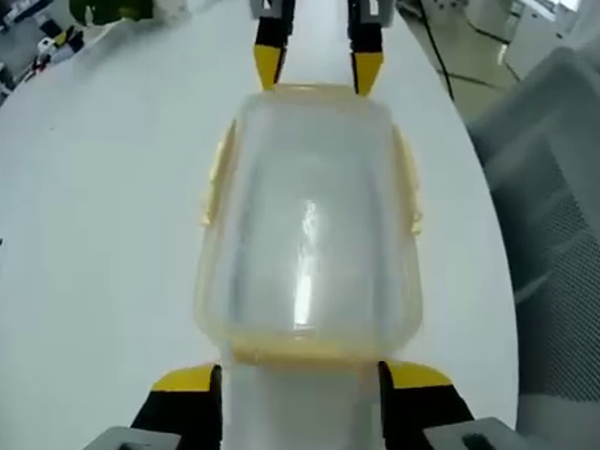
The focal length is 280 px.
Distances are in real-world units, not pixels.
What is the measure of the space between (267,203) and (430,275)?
143mm

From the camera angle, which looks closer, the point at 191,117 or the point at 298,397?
the point at 298,397

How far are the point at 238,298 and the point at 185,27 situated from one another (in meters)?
0.548

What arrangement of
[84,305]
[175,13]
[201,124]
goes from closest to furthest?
[84,305] < [201,124] < [175,13]

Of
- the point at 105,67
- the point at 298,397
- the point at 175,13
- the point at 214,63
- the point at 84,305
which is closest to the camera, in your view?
the point at 298,397

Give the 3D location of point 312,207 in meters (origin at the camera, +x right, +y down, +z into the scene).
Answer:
(0.010, -0.014, 0.227)

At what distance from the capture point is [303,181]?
0.787 ft

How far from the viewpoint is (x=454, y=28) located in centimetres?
224.8

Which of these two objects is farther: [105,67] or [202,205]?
[105,67]

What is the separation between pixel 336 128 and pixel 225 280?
0.594 feet

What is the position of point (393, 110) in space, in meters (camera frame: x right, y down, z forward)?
(0.105, -0.129, 0.287)

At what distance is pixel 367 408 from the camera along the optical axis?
156mm

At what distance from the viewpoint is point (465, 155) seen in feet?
0.847

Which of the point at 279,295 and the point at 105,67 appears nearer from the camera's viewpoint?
the point at 279,295

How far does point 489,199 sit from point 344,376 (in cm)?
21.2

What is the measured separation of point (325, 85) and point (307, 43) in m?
0.126

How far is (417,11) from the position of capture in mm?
2133

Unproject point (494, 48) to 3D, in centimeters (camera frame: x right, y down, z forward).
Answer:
(216.7, -201.1, 212.2)

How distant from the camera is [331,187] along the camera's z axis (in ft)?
0.775

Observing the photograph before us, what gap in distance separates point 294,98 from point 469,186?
0.208 metres

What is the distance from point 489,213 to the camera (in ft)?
0.739

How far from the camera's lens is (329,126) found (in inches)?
10.71

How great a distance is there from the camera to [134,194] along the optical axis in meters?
0.237
